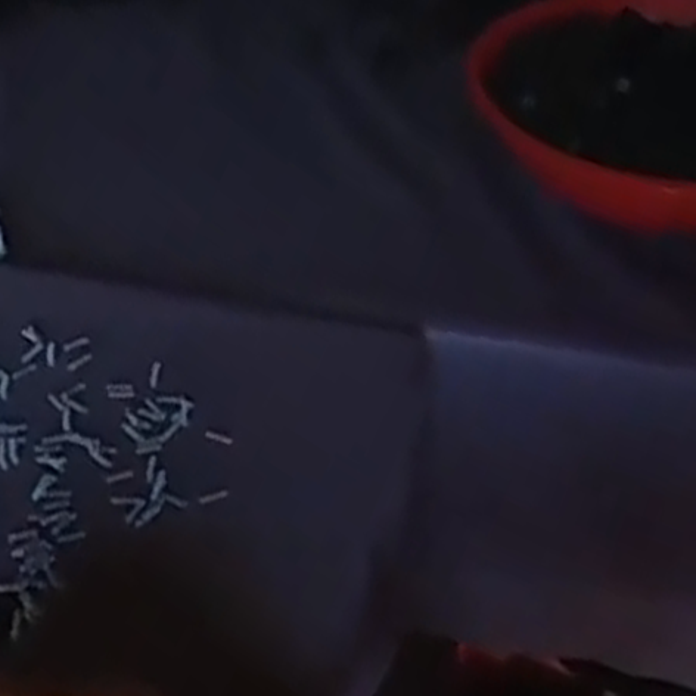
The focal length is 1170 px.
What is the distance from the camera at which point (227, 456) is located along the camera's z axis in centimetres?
55.2

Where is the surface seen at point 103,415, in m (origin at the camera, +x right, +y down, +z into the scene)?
(-0.120, 0.033, 0.575)

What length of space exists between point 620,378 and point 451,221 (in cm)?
17.7

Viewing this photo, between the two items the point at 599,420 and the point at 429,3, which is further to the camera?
the point at 429,3

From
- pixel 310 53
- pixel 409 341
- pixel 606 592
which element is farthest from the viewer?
pixel 310 53

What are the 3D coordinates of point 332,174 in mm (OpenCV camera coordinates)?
(-10, -116, 776)

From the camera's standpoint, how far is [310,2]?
0.996m

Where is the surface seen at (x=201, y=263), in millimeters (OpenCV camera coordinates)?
(-93, -54, 738)

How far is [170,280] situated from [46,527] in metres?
0.262

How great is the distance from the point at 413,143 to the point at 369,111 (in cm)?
4.0

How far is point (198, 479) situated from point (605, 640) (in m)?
0.336

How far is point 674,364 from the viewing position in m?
0.622

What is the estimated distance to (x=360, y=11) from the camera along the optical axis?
39.23 inches

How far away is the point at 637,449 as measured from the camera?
0.663m

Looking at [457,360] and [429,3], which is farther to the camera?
[429,3]

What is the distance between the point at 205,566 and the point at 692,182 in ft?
1.022

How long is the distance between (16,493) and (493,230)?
0.342 metres

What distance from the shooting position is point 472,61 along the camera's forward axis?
67.2 centimetres

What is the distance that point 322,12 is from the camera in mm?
984

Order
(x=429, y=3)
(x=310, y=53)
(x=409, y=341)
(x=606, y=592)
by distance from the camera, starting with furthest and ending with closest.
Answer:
1. (x=429, y=3)
2. (x=310, y=53)
3. (x=606, y=592)
4. (x=409, y=341)

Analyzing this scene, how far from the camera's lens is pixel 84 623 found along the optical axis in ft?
1.588

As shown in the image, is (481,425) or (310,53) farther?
(310,53)

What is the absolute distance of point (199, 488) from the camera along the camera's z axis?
1.765 feet
